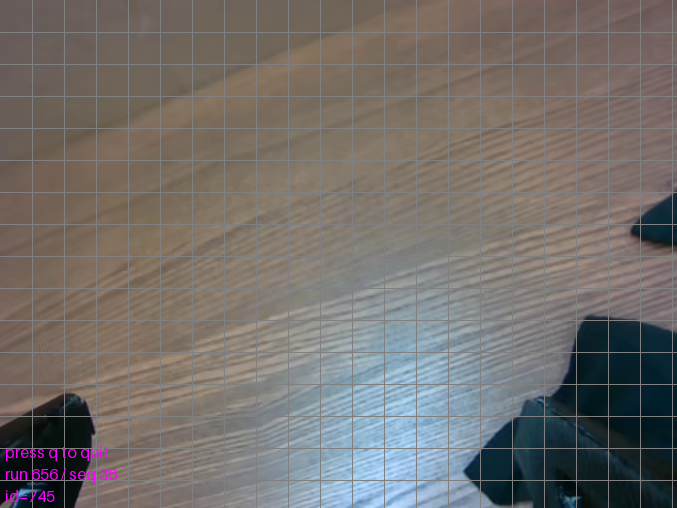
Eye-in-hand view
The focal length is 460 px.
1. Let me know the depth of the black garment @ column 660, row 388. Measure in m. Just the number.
0.309
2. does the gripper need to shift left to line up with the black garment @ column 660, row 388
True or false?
False
